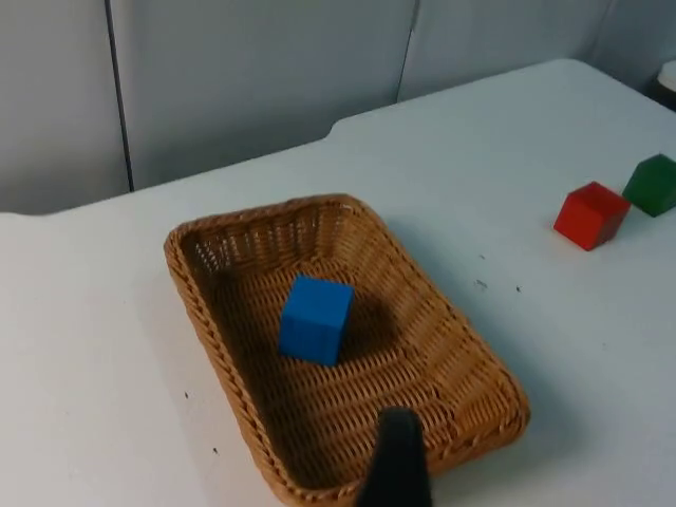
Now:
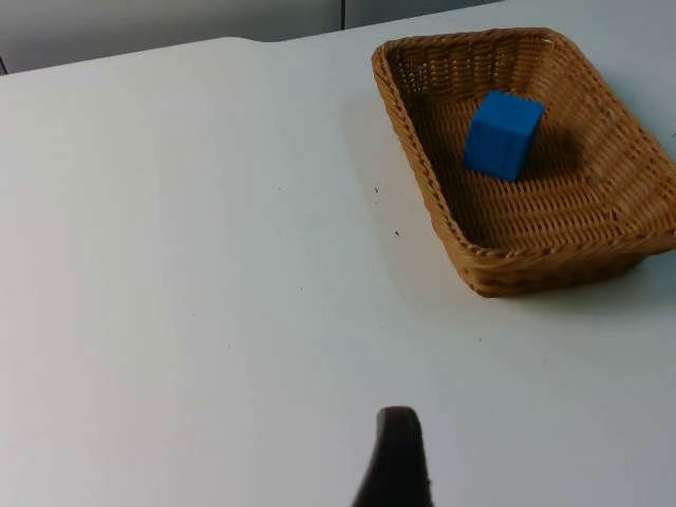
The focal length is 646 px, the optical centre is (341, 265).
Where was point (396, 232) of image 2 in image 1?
[214, 450]
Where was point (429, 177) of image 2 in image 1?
[242, 399]
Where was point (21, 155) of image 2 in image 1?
out of view
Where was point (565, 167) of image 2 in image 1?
[381, 339]
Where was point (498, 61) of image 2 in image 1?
[300, 229]
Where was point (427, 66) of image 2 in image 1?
[227, 242]
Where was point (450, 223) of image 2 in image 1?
[272, 460]
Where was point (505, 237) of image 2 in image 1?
[332, 436]
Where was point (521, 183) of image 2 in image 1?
[341, 365]
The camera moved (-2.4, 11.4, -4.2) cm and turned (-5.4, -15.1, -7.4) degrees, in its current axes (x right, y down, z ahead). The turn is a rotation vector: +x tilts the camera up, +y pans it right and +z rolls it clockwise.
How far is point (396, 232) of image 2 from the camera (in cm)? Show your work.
Same point in image 1: (214, 450)
Lens distortion: small
Corrected for the turn = (214, 450) rotated by (5.4, 15.1, 7.4) degrees = (368, 376)
Shift in y = 376 − 232 = 144 px
Pixels from centre = 376 − 265 = 111 px
Depth = (focal length × move down − pixels from centre × move ahead) ÷ shift = (646 × 11.4 − 111 × (-4.2)) ÷ 144 = (7364.4 − (-466.2)) ÷ 144 = 7830.6 ÷ 144 = 54.4 cm
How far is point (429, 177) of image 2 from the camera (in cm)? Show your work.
Same point in image 1: (242, 399)
Lens distortion: small
Corrected for the turn = (242, 399) rotated by (5.4, 15.1, 7.4) degrees = (401, 333)
Shift in y = 333 − 177 = 156 px
Pixels from centre = 333 − 265 = 68 px
Depth = (focal length × move down − pixels from centre × move ahead) ÷ shift = (646 × 11.4 − 68 × (-4.2)) ÷ 156 = (7364.4 − (-285.6)) ÷ 156 = 7650 ÷ 156 = 49.0 cm
